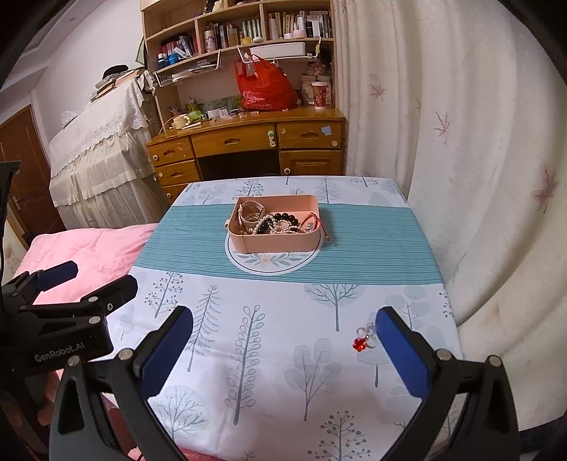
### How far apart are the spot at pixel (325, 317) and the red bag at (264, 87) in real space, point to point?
115 centimeters.

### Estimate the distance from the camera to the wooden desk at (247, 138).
106 centimeters.

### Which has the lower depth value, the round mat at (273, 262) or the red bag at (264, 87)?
The round mat.

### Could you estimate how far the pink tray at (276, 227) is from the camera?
45 centimeters.

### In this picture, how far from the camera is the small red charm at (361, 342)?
28 centimeters.

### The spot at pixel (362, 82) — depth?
56 centimeters.

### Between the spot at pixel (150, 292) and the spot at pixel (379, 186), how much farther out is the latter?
19 centimeters.

